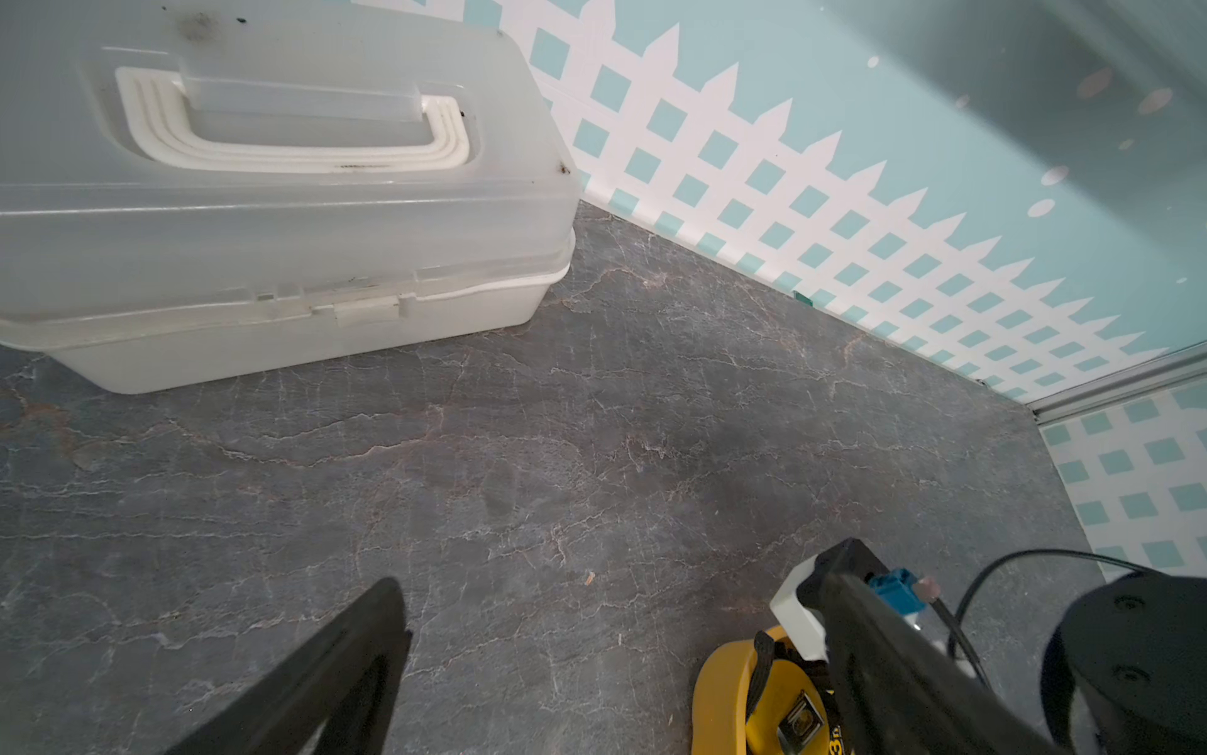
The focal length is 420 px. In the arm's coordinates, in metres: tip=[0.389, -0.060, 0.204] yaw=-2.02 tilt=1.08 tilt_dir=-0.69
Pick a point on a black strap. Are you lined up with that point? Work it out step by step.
Black strap: pixel (764, 646)
Where the gripper would land if it went straight down: (477, 632)
Gap right in the image: about 0.152 m
Gap up in the image: about -0.008 m
Image right, in the arm's axes = (cos(yaw), sin(yaw)) = (cos(-2.02), sin(-2.02)) = (-0.434, -0.901)
Image up, in the arm's axes = (-sin(yaw), cos(yaw)) = (0.901, -0.434)
Move = gap right * image right + gap up * image up = 0.152 * (-0.434, -0.901) + (-0.008) * (0.901, -0.434) = (-0.073, -0.133) m
New position = tip + move = (0.389, -0.060) + (-0.073, -0.133) = (0.316, -0.193) m
Length of the move = sqrt((-0.073)^2 + (-0.133)^2) = 0.152 m
Lined up (within 0.02 m)? 0.152 >= 0.02, so no
